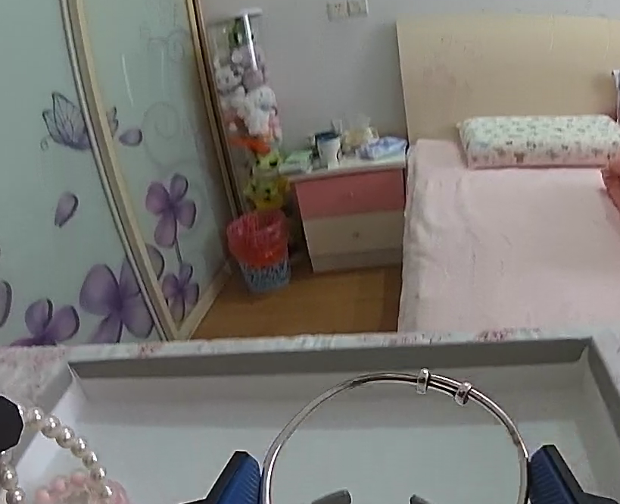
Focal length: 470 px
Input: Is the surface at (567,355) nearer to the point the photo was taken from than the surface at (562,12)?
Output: yes
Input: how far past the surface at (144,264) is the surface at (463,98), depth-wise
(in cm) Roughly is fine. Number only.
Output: 29
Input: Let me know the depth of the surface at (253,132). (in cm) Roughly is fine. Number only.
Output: 200
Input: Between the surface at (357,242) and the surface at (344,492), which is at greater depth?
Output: surface at (357,242)
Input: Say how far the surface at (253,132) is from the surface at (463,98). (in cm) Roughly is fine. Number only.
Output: 91
